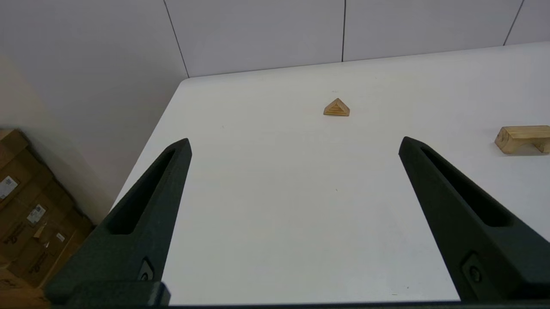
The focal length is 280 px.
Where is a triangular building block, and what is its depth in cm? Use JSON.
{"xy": [337, 107], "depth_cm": 51.8}
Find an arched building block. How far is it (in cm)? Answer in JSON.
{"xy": [522, 138], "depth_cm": 38.3}
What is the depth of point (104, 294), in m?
0.056
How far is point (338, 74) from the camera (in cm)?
65.8
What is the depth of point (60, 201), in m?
1.066
